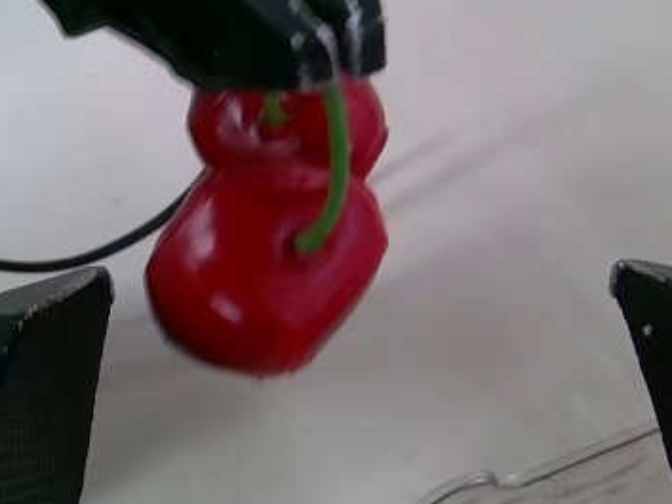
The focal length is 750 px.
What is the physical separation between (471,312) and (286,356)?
0.145m

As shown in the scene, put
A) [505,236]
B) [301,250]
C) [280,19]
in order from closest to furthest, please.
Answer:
1. [280,19]
2. [301,250]
3. [505,236]

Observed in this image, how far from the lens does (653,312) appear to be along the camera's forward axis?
0.094m

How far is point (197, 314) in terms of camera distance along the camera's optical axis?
0.098m

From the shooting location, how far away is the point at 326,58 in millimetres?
72

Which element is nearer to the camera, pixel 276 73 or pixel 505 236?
pixel 276 73

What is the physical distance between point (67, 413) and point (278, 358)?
29 millimetres

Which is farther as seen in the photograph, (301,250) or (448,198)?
(448,198)

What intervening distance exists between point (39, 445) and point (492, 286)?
186mm

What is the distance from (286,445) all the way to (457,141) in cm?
13.0

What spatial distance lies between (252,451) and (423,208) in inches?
4.07

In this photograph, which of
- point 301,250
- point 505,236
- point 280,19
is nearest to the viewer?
point 280,19

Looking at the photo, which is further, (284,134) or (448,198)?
(448,198)

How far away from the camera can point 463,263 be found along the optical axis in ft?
0.815

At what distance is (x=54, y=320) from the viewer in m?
0.078

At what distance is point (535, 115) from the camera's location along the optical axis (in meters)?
0.280

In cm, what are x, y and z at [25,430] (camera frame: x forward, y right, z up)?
(6.9, -2.9, -1.7)

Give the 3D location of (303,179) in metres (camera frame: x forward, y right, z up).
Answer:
(0.095, -0.004, 0.009)

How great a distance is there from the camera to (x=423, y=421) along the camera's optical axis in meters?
0.216

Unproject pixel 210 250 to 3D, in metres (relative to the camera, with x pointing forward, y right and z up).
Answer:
(0.096, -0.016, 0.000)

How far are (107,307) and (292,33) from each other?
0.142 ft

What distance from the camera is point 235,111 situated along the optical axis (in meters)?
0.094

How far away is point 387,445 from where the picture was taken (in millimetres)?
214
